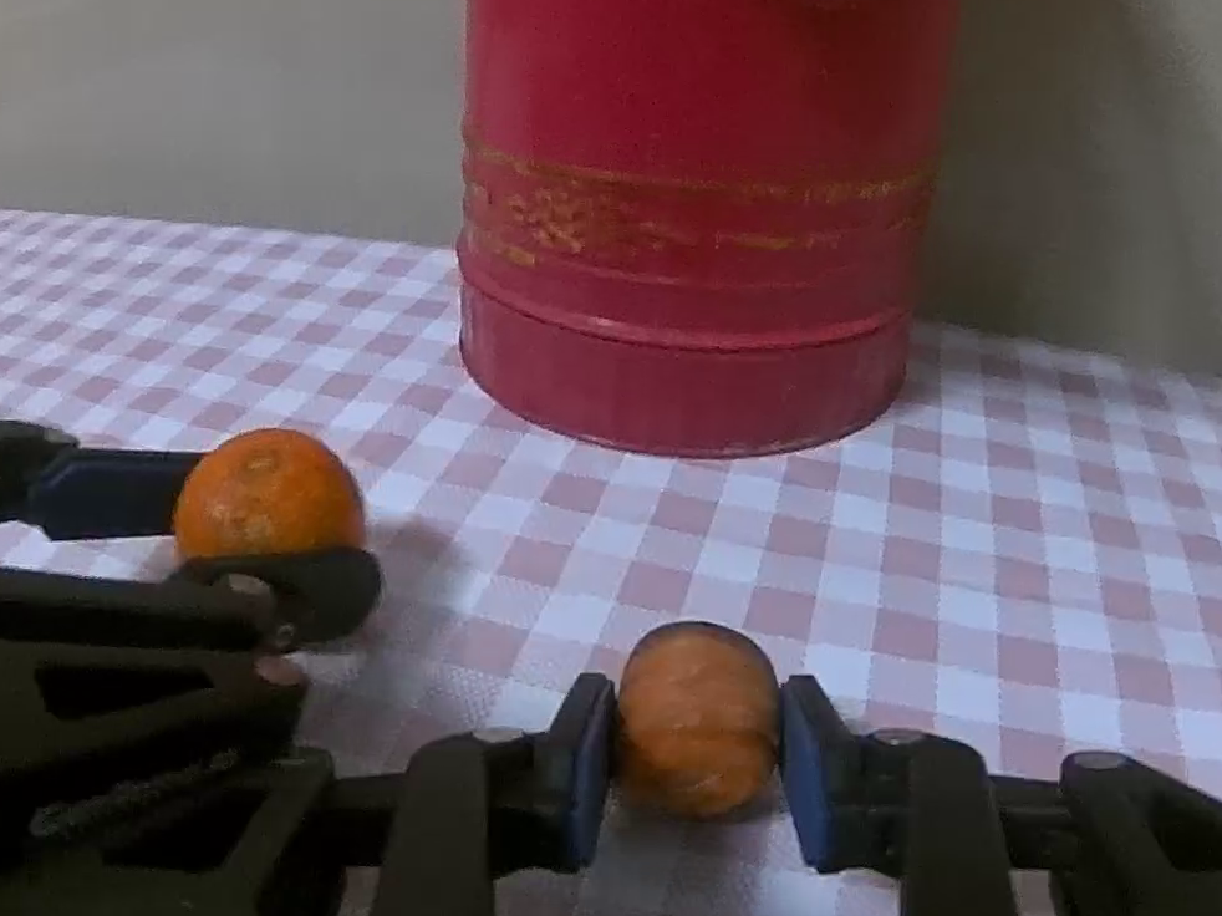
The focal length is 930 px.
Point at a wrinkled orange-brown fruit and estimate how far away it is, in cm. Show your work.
Position in the image: (694, 697)
Opposite edges: (697, 622), (697, 817)
Span in pixels = 817 - 622 = 195 px
Real span ≈ 3.1 cm
Depth = focal length · real span / span in pixels = 930 · 3.1 / 195 = 14.8 cm
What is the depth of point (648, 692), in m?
0.139
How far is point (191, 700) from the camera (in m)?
0.100
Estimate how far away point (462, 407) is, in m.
0.279
